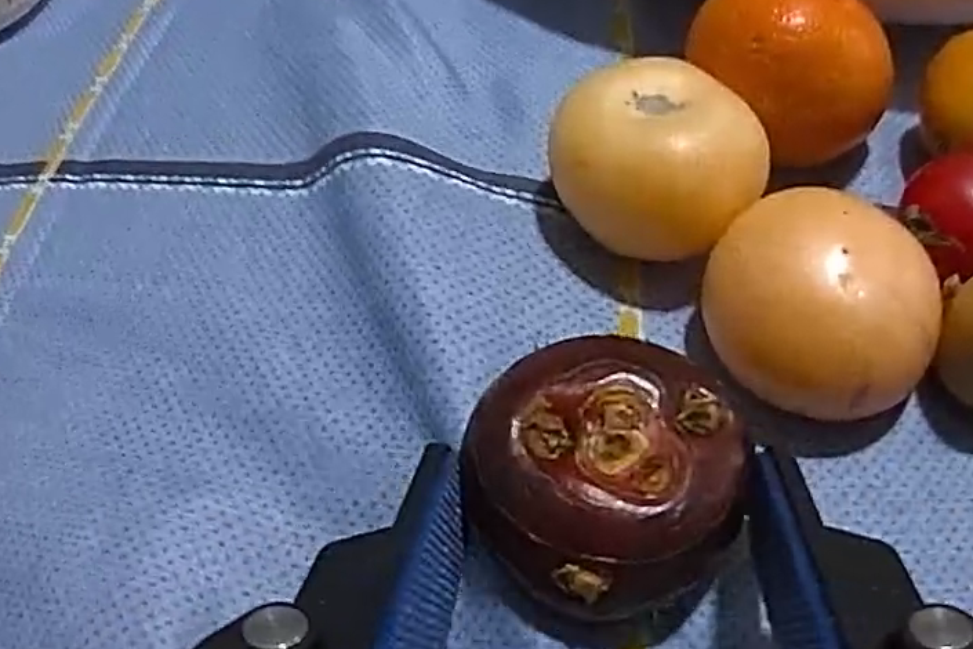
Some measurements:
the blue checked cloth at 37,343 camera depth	15.1 centimeters
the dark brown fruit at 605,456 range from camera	11.2 centimeters
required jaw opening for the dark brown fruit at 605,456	3.9 centimeters
